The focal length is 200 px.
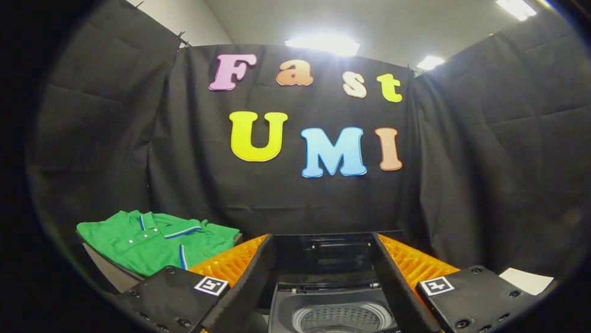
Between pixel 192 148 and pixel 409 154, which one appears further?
pixel 409 154

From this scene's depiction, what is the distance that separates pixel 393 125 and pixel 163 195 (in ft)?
4.711

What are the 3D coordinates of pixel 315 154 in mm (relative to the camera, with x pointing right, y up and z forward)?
(104, 71, 1042)

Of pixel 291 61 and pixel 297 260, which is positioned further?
pixel 291 61

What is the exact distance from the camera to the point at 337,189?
1.018 meters

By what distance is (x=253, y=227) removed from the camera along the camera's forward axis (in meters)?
0.979

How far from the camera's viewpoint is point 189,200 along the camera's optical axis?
95.7 cm

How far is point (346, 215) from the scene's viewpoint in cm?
100.4

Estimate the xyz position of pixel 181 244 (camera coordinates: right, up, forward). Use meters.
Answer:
(-0.253, -0.192, 0.344)

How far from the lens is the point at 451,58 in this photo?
0.800 m

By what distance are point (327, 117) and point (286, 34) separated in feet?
8.356

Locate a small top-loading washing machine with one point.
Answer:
[335,326]

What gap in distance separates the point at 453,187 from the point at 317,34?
121.09 inches

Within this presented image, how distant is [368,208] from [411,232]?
37.1cm

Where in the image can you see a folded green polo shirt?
(156, 238)

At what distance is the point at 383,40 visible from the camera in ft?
7.537

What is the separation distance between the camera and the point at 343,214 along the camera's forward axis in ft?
3.293

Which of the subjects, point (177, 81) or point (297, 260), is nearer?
point (297, 260)

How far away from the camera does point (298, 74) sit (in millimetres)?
1137
